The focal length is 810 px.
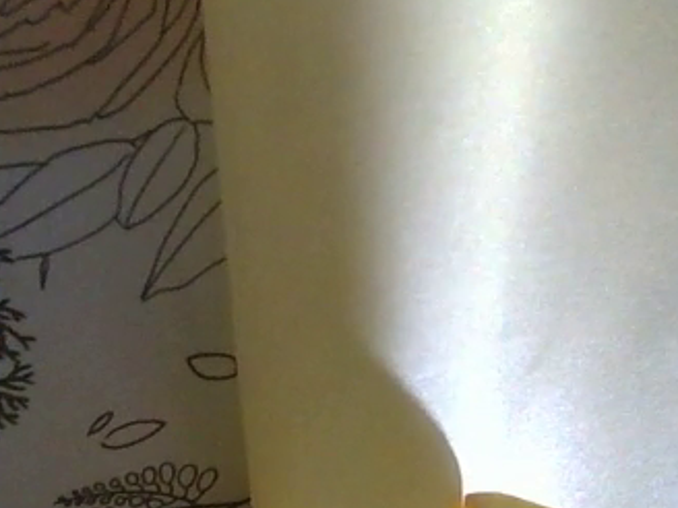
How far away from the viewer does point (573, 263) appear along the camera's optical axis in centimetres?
9.6

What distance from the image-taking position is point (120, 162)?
7.2 cm

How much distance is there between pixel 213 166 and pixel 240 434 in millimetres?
29

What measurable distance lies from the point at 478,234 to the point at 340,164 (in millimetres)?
19

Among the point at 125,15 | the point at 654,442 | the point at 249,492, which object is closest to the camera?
the point at 125,15

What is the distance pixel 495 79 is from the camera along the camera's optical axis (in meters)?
0.084

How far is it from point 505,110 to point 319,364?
0.109 ft

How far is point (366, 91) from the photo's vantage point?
78 mm

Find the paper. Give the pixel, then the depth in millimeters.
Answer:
[503, 160], 87 millimeters

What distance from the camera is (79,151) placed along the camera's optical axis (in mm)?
70

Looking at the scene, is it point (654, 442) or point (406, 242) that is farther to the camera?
point (654, 442)

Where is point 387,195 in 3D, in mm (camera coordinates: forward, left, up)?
(82, -5, 6)

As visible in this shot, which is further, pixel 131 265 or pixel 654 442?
pixel 654 442

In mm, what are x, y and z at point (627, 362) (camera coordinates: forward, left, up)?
(105, -38, -14)

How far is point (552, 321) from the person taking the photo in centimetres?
9.7

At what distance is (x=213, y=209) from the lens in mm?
77

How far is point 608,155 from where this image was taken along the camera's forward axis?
9.4cm

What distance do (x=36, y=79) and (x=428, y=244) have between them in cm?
4.2
